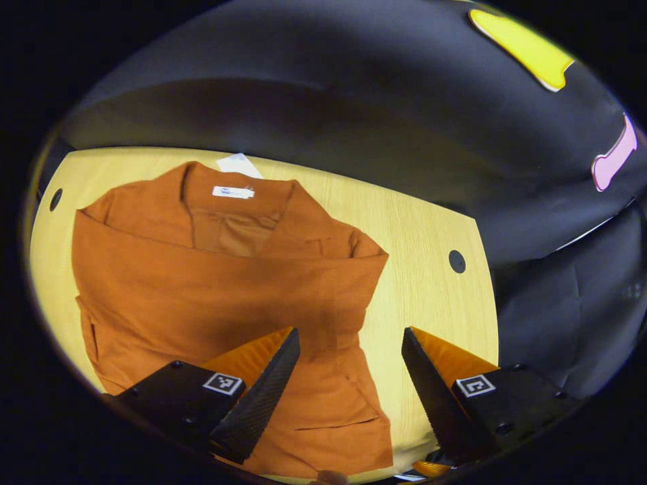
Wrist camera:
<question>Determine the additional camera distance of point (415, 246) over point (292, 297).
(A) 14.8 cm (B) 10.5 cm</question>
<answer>B</answer>
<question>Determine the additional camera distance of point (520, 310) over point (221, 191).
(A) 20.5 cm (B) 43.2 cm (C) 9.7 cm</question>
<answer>A</answer>
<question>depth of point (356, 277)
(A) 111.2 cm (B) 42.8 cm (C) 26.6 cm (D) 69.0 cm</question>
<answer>C</answer>
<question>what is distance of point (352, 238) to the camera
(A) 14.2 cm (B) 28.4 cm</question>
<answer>B</answer>
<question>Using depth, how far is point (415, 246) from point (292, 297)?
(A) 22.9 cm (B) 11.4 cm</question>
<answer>A</answer>
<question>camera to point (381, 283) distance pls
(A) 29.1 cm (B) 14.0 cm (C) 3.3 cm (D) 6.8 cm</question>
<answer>A</answer>
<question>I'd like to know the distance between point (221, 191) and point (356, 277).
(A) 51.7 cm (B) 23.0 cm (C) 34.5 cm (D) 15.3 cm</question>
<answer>B</answer>
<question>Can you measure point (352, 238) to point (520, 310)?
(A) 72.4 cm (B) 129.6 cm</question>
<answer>A</answer>
